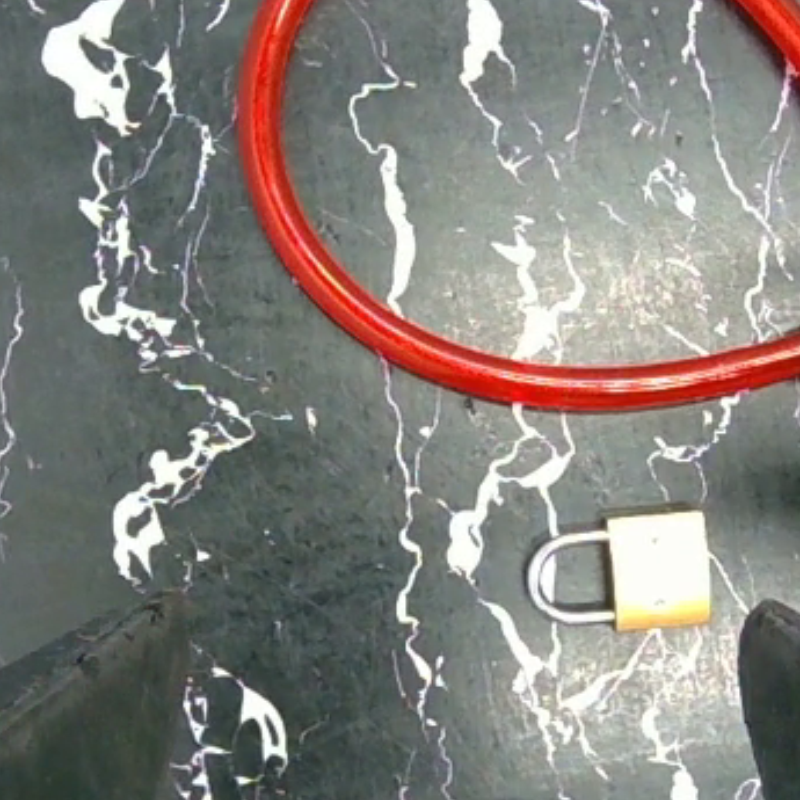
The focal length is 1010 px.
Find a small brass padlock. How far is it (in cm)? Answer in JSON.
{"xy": [655, 541], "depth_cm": 31.8}
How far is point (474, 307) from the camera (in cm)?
32.4
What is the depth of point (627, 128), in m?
0.322
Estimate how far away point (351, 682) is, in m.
0.328
